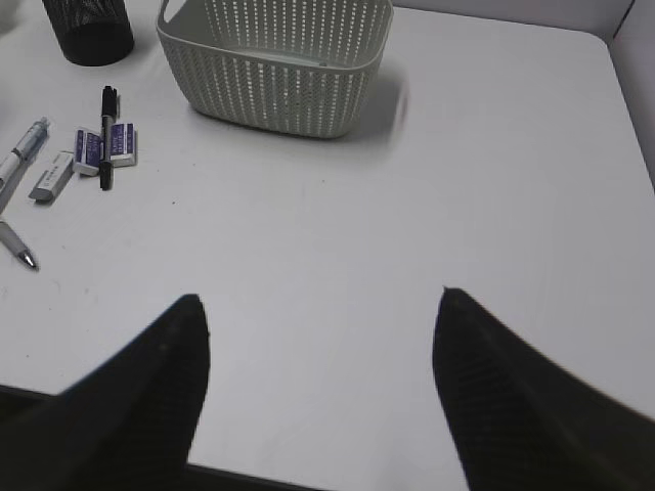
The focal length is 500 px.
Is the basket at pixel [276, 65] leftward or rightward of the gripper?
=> Left, that's it.
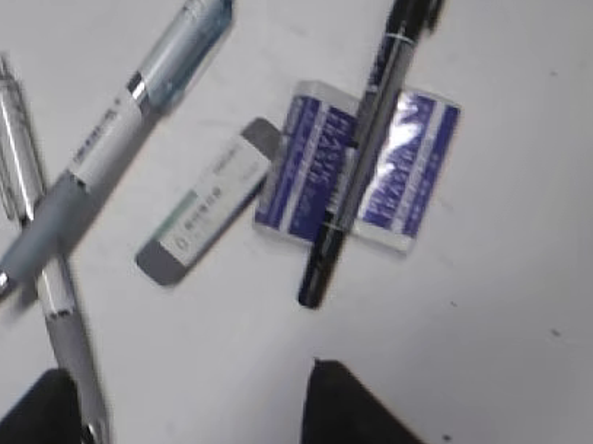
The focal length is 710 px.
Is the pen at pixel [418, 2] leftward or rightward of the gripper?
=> Right, that's it.
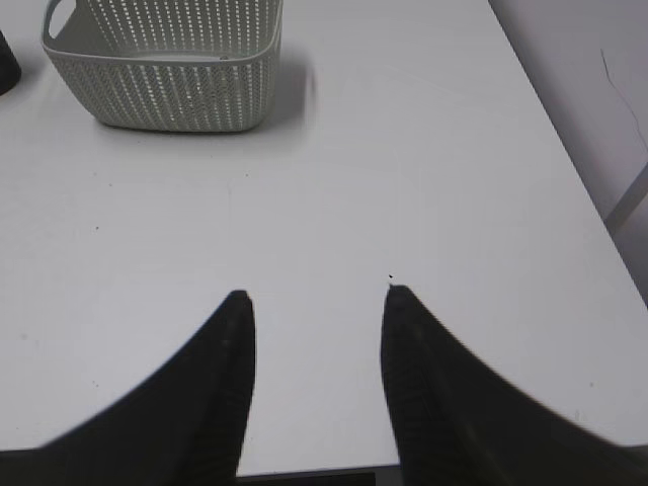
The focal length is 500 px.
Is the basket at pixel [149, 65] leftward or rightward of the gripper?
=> Left, that's it.
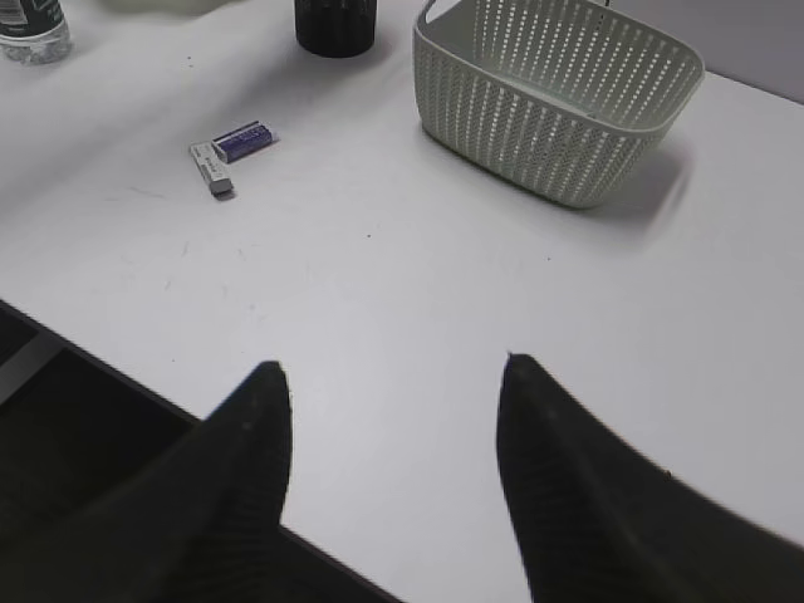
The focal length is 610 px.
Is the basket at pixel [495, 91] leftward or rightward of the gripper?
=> Right, that's it.
